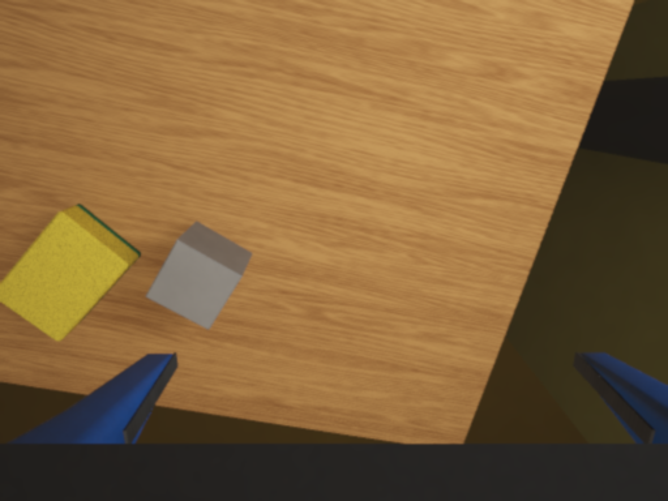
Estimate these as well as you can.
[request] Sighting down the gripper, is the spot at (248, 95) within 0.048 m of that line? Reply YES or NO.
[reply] NO
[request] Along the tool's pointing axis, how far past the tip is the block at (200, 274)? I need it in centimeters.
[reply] 23.2 cm
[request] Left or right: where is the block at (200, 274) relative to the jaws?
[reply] left
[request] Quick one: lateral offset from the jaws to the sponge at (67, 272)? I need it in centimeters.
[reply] 24.3 cm left
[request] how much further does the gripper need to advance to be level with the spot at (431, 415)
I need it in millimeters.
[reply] 300 mm
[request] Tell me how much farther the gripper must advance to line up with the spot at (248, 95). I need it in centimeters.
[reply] 29.0 cm
